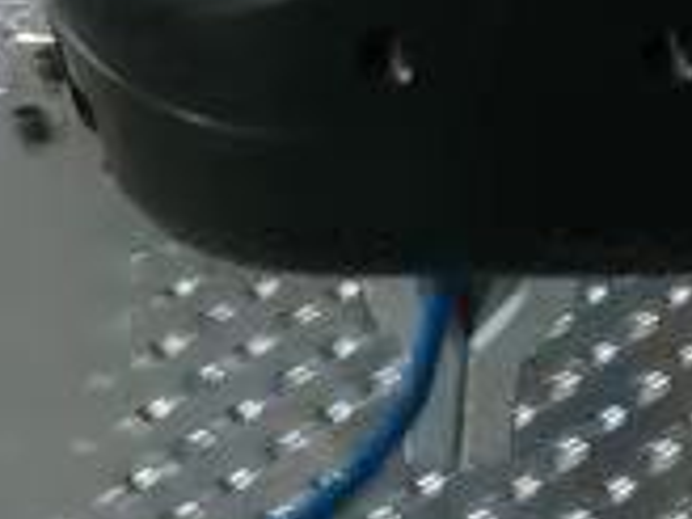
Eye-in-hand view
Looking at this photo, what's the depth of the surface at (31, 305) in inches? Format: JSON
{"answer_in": 12.1}

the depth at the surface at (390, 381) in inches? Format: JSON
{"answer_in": 11.3}

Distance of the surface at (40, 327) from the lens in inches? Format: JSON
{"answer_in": 11.9}

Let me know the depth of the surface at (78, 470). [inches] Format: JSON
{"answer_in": 10.6}

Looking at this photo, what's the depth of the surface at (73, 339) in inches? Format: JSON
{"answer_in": 11.8}

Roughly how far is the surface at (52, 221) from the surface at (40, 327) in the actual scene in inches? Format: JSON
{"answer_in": 1.5}

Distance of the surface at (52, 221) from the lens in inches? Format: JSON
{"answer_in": 13.1}

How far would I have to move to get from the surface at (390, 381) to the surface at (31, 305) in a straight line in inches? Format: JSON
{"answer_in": 3.5}

